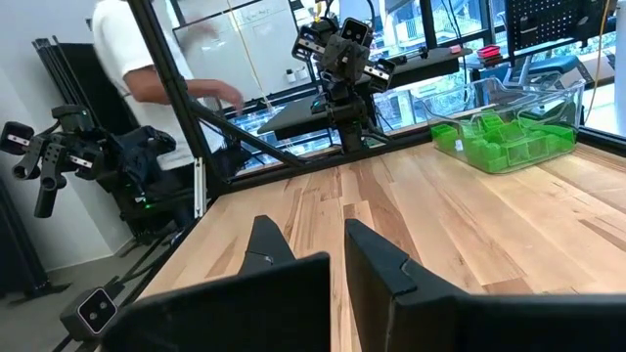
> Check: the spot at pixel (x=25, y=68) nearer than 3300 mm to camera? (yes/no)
Yes
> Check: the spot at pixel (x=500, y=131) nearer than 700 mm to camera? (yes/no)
Yes
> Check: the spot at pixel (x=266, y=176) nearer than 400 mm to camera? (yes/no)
No
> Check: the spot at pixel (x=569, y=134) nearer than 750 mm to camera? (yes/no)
Yes
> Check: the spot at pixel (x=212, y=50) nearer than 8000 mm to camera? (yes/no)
Yes
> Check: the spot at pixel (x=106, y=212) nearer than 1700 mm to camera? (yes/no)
No
